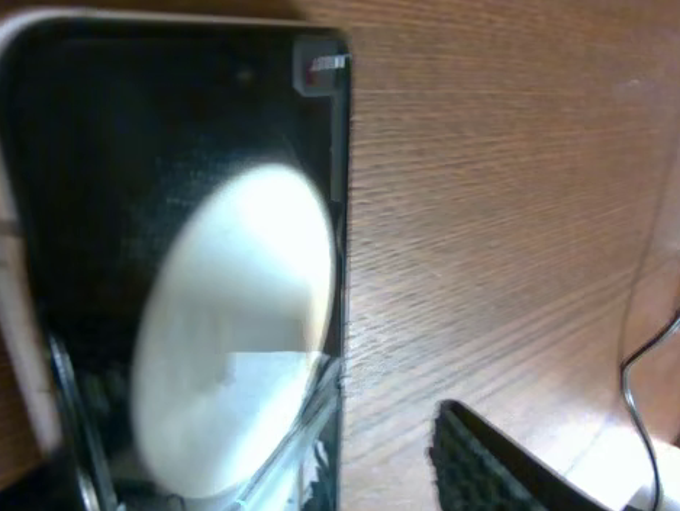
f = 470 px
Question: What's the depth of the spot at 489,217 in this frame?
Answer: 164 millimetres

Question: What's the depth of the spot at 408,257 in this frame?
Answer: 141 millimetres

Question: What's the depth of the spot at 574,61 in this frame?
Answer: 170 millimetres

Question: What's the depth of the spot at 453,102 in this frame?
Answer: 133 millimetres

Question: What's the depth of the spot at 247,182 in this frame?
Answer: 81 millimetres

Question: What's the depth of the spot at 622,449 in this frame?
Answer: 460 millimetres

